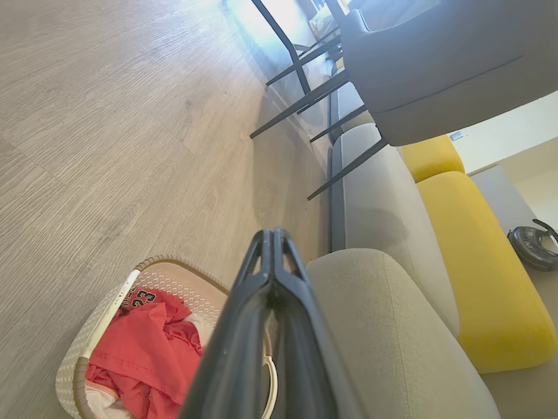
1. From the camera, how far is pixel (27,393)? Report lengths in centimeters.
The depth is 35.1 cm.
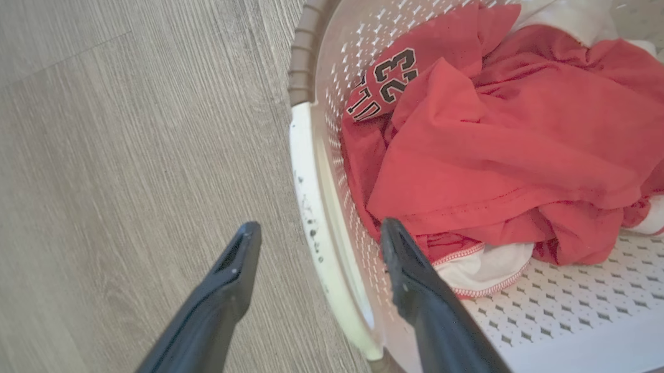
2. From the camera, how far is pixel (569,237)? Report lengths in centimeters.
The depth is 20.8 cm.
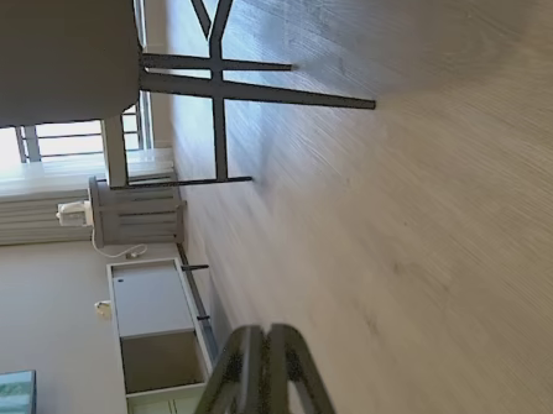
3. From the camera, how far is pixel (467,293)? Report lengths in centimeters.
The depth is 85.2 cm.
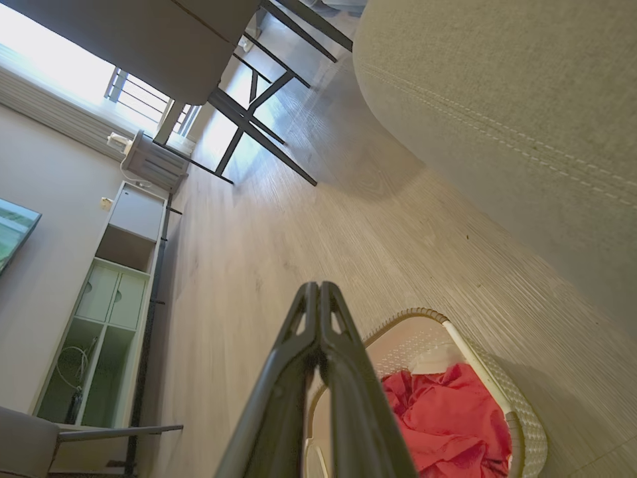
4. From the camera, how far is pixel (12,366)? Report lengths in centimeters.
The depth is 153.5 cm.
